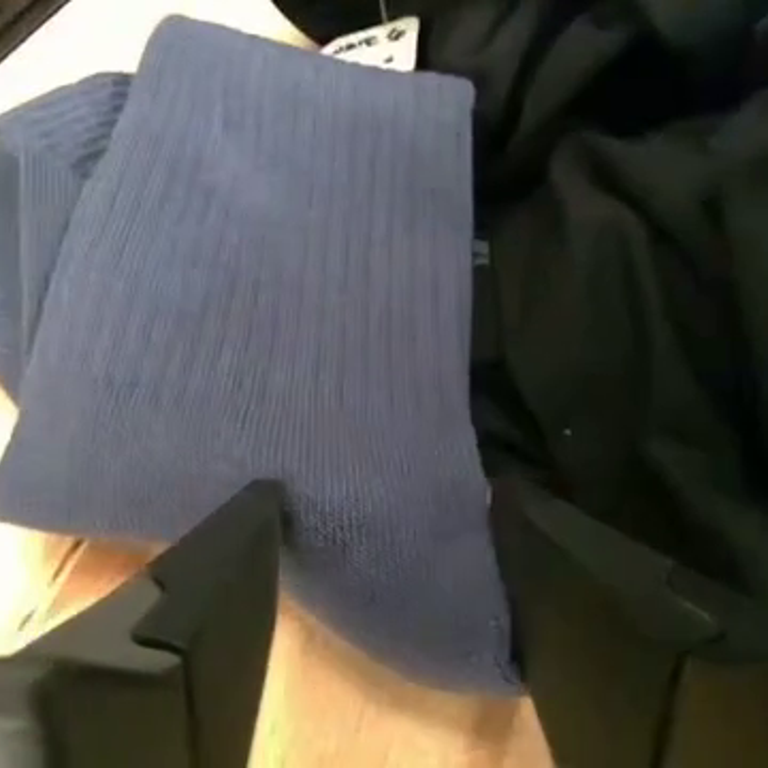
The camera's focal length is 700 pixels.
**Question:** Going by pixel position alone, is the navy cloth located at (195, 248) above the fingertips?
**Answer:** Yep.

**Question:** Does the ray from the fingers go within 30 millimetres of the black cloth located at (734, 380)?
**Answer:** Nope.

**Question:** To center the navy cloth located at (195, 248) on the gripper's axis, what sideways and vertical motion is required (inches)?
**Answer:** left: 1.4, then up: 1.4

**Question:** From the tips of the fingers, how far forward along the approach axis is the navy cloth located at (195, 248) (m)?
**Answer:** 0.031

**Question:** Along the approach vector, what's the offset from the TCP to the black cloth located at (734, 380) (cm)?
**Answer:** 0.5

